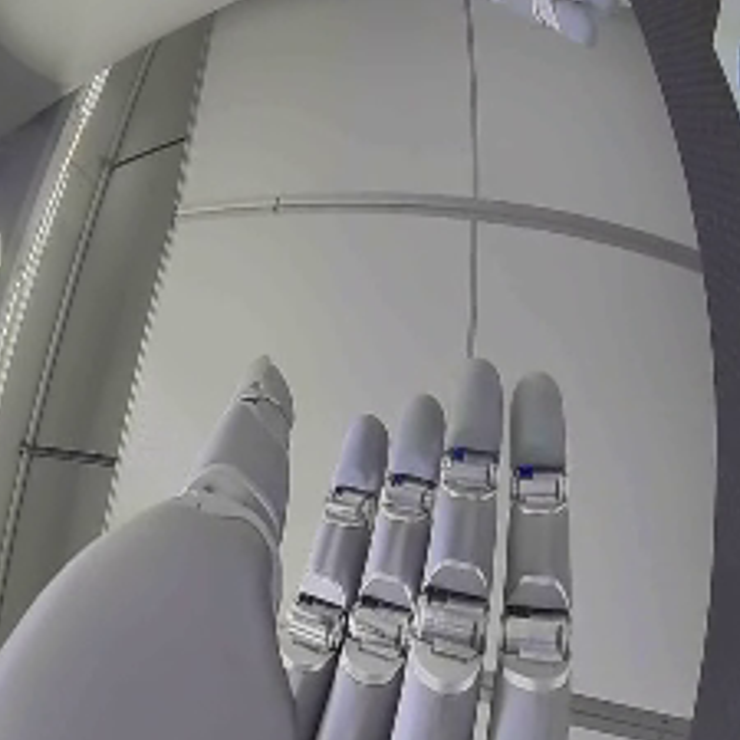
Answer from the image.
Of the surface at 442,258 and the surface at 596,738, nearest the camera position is the surface at 596,738.
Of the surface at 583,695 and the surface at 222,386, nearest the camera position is the surface at 583,695.
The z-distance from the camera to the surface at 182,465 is 1.002 m.
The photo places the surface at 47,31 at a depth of 1.085 m.
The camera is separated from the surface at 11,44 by 1.070 m.
